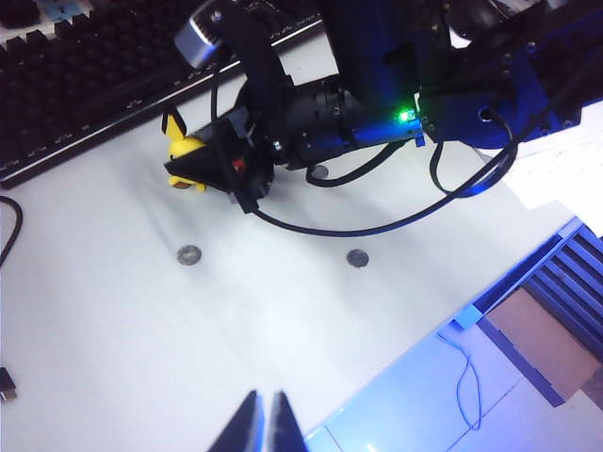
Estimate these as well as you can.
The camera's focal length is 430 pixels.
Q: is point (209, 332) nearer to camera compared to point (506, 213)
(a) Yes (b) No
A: (a)
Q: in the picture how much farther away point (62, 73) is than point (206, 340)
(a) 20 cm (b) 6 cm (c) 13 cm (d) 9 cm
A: (d)
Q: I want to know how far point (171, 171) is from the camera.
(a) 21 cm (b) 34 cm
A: (b)
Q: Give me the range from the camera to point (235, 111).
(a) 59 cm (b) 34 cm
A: (b)
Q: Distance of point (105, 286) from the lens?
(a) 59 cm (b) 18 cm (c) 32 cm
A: (c)
